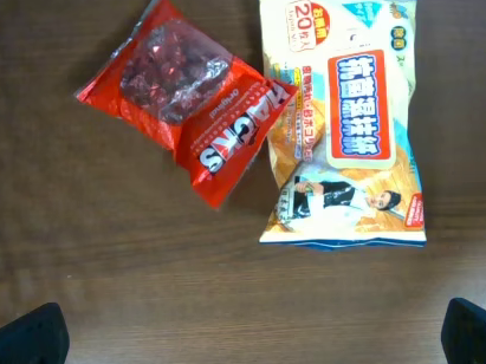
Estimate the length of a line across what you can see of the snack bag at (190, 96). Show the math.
Actual span ≈ 13.7 cm
Opposite edges: (124, 43), (258, 150)
Apparent span = √((258 - 124)² + (150 - 43)²) = 171 px
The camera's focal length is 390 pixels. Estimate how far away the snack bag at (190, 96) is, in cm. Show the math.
Depth = focal length × actual span / apparent span = 390 × 13.7 / 171 = 31.2 cm
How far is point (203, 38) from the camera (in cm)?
30.3
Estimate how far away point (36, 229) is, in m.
0.34
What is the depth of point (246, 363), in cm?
33.5
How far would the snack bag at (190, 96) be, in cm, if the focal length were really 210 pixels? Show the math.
Depth = focal length × actual span / apparent span = 210 × 13.7 / 171 = 16.8 cm
